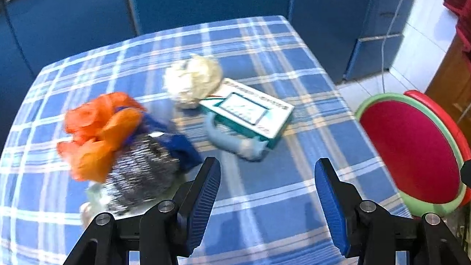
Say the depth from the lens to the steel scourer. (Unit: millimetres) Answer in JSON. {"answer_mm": 126}
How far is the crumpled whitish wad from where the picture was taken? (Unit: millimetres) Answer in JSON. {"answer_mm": 223}
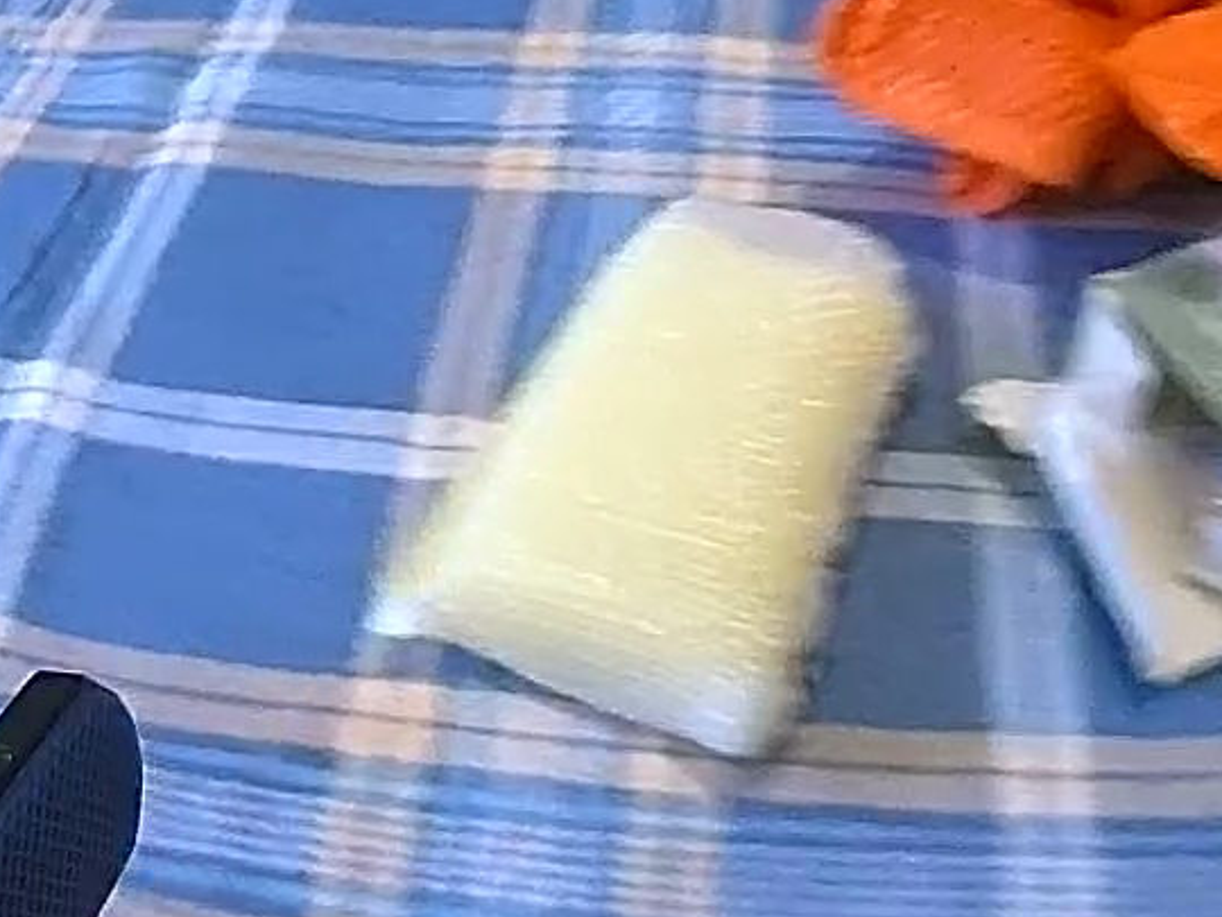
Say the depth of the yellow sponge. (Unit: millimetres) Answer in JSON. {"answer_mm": 182}
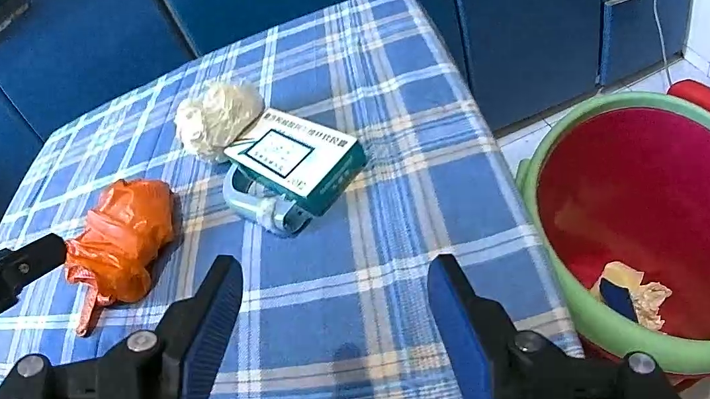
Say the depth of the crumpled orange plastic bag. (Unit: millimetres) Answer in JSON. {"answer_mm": 232}
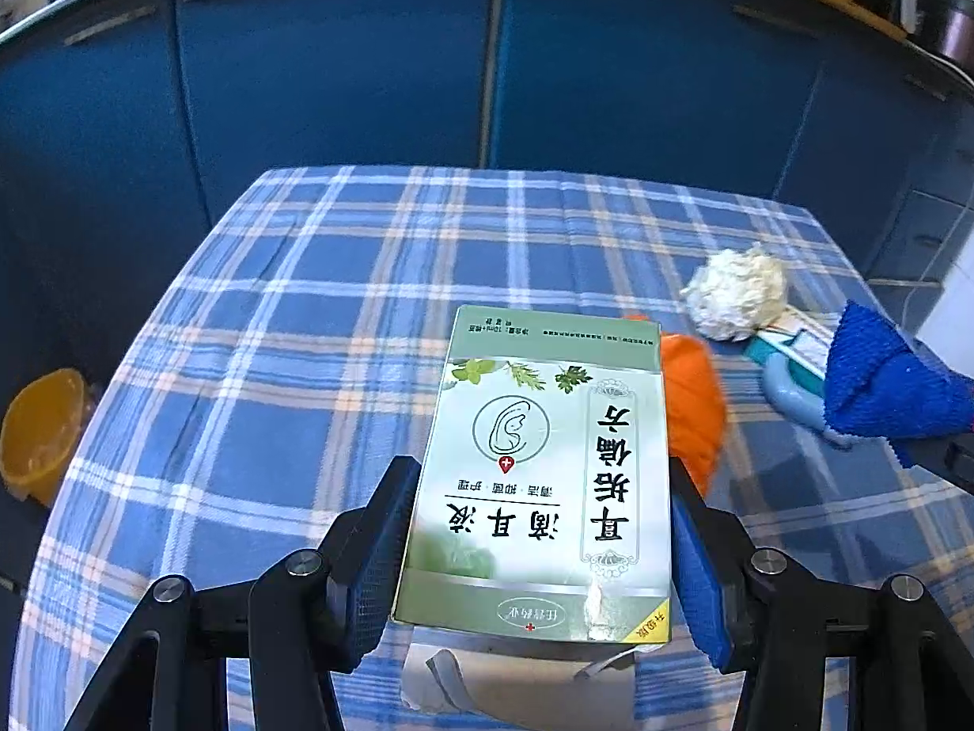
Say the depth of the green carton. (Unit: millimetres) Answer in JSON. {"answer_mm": 102}
